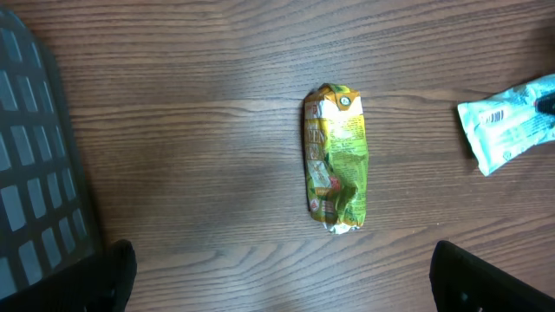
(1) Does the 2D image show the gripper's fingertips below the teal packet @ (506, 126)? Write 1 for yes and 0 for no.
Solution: 1.
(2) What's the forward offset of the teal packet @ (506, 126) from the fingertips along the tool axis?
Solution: Projected onto the approach axis, the distance from the fingertips to the teal packet @ (506, 126) comes to 9 inches.
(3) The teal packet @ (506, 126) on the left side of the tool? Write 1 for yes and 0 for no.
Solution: 0
